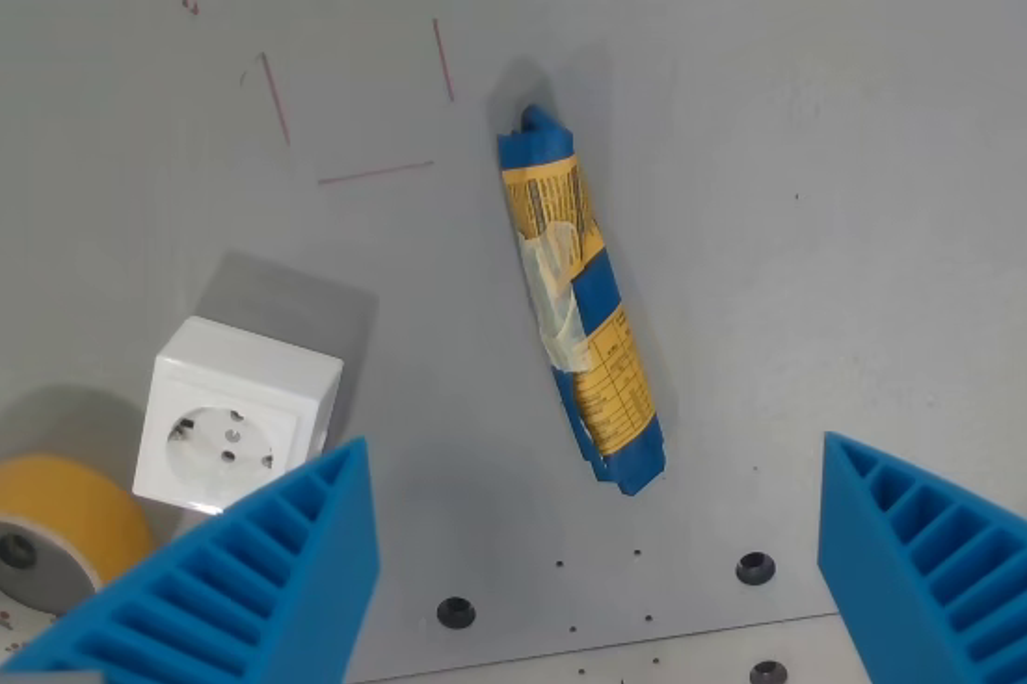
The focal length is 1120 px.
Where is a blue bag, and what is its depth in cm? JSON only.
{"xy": [579, 305], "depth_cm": 42.9}
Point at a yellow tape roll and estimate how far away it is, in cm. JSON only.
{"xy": [49, 530], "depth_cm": 44.7}
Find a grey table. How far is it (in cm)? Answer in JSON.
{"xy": [884, 223], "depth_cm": 44.8}
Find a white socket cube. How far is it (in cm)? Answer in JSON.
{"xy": [235, 411], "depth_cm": 45.2}
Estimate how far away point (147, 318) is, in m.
0.461
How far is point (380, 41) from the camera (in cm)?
41.5
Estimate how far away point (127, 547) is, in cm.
48.3
